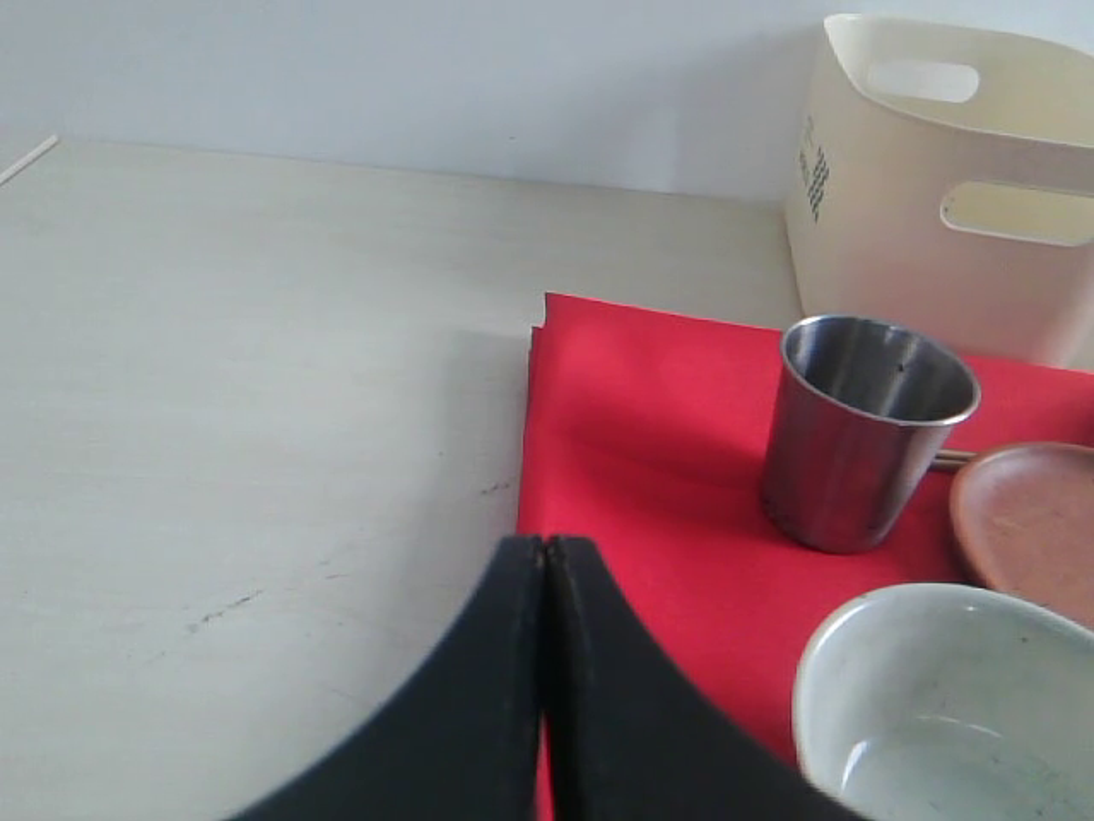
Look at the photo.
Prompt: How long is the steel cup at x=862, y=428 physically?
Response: approximately 9.8 cm

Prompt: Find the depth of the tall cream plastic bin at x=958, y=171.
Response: approximately 41.9 cm

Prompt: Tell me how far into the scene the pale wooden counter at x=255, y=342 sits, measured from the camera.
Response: approximately 46.9 cm

